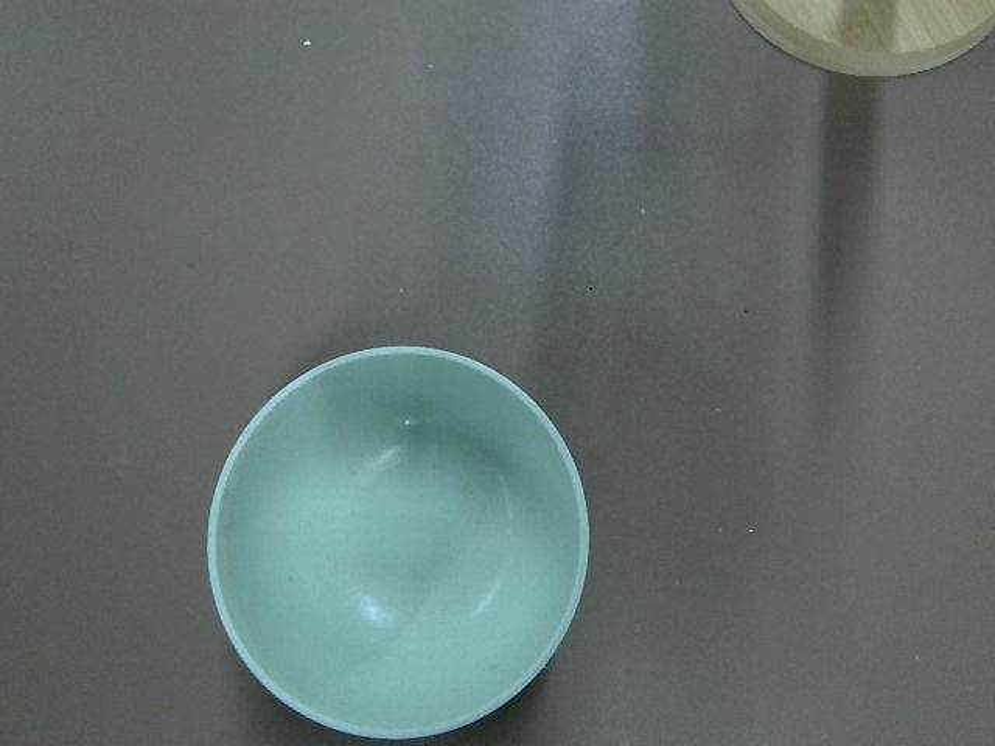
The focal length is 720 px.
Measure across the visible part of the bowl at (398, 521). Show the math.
Actual size ≈ 13.4 cm
Opposite edges: (207, 542), (586, 542)
Size in the image = 586 - 207 = 379 px
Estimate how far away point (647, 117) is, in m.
0.340
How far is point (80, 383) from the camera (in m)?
0.324
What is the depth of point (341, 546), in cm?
30.1
